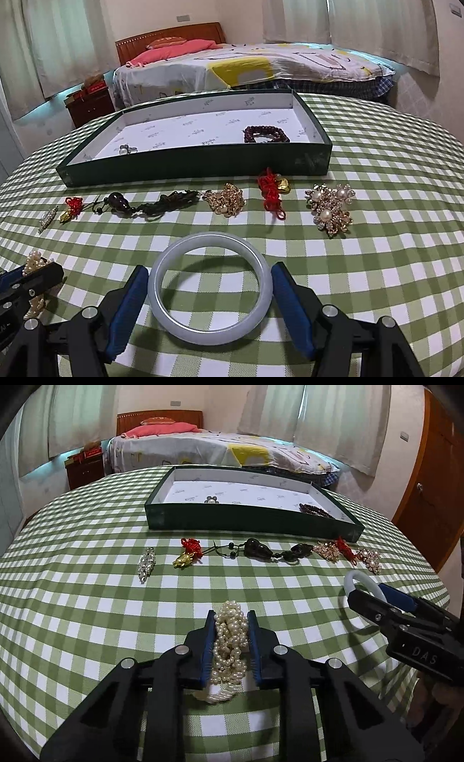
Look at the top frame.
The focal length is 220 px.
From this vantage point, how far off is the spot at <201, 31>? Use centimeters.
226.8 centimetres
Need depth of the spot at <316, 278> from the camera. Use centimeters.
12.4 centimetres
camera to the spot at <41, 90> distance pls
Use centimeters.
143.8 centimetres
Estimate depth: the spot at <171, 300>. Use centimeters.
11.9 centimetres
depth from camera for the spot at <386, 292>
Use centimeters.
10.6 centimetres
